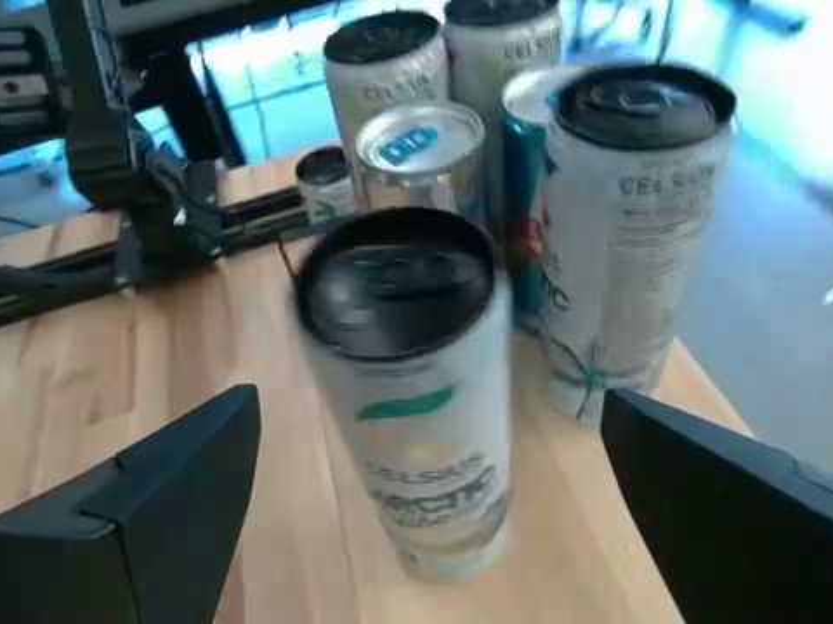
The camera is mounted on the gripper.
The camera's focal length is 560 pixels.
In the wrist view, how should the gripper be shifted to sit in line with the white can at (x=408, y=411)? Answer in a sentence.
The end effector points straight at the white can at (x=408, y=411) after shifting 7 mm left and 18 mm down.

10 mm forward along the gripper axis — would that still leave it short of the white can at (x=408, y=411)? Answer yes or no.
Yes.

